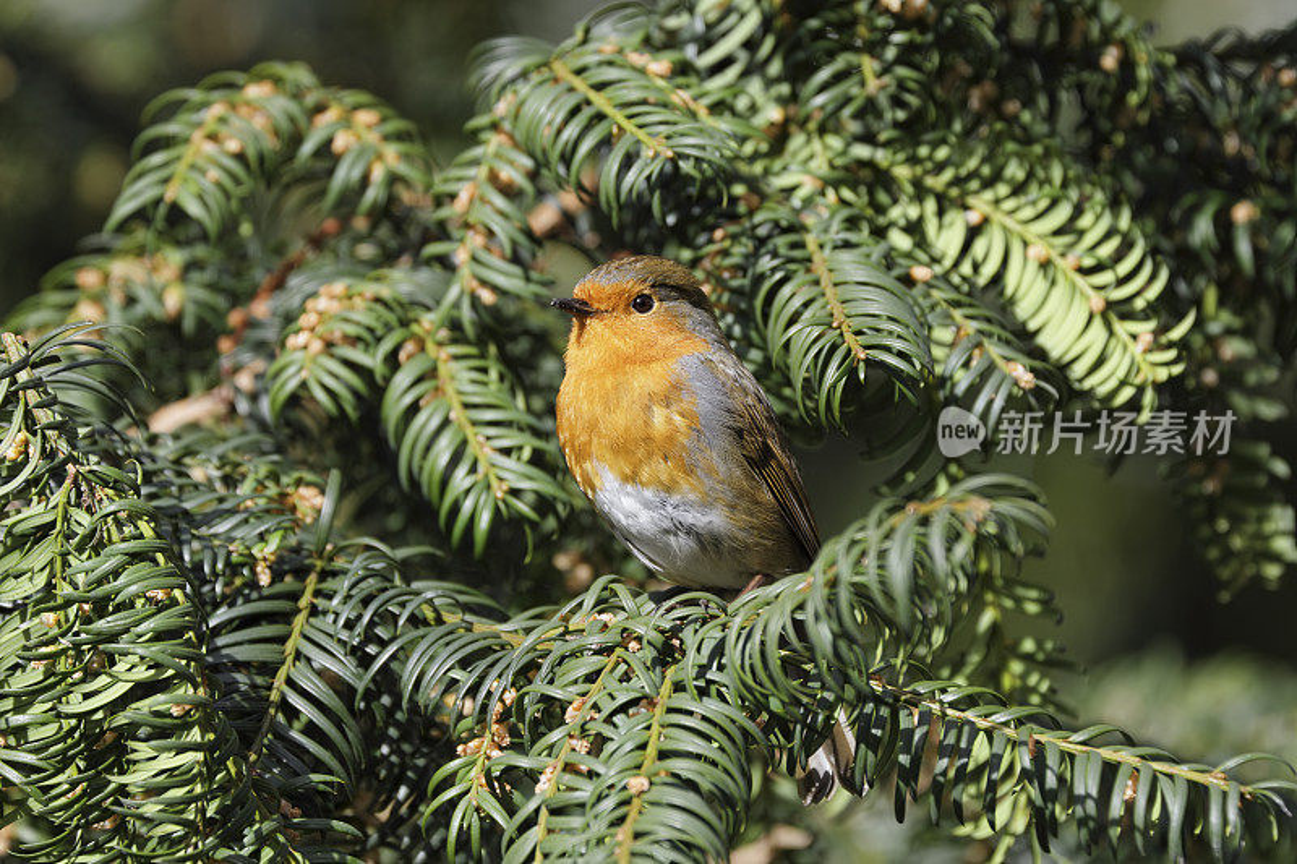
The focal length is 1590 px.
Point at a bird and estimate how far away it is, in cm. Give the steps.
Position in the image: (681, 449)
Endpoints: (599, 269), (847, 780)
Span in pixels = √((847 - 599)² + (780 - 269)²) = 568 px
Actual span ≈ 13.5 cm
Depth = focal length · actual span / span in pixels = 1590 · 13.5 / 568 = 37.8 cm
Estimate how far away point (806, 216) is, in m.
0.344
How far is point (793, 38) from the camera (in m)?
0.358
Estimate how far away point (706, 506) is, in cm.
37.8
